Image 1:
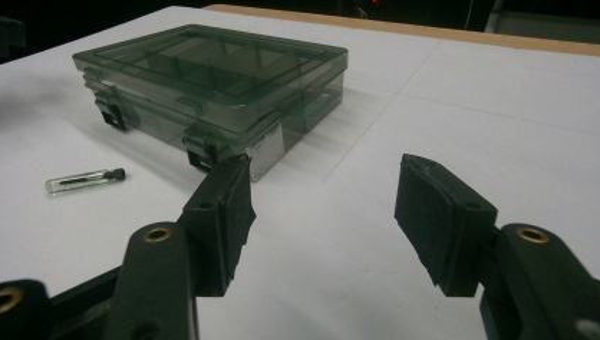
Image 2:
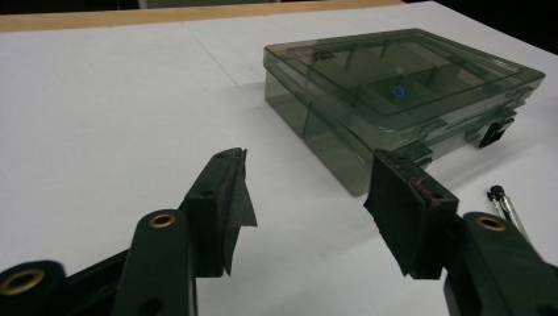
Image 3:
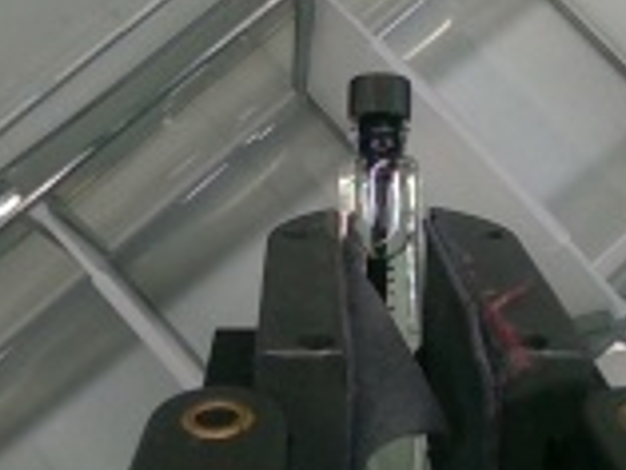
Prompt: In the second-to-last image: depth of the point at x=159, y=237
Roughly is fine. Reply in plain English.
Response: About 6 centimetres from the camera.

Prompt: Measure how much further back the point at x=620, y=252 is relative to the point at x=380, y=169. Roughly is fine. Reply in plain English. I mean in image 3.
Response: About 6 centimetres.

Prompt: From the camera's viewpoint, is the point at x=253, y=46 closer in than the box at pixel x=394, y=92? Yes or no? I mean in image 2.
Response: no

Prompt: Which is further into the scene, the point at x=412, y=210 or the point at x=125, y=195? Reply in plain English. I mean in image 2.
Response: The point at x=125, y=195 sits farther back.

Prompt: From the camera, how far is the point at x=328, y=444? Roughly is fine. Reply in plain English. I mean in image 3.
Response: I'd estimate 8 centimetres.

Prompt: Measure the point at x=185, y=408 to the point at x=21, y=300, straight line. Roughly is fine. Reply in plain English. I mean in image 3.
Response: Best guess: 9 centimetres.

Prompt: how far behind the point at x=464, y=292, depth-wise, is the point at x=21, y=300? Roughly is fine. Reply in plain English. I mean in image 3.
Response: About 6 centimetres further away.

